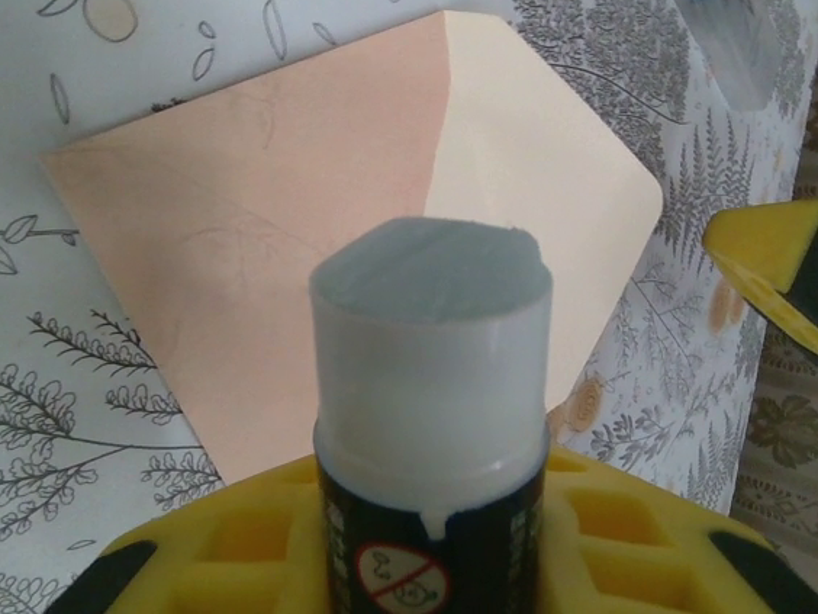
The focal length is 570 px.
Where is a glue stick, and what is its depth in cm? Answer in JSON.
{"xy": [432, 308], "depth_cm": 4.6}
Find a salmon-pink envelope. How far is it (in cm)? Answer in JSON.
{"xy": [206, 203], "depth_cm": 12.2}
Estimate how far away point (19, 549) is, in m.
0.109
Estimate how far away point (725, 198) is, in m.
0.359
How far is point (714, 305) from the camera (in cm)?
37.6
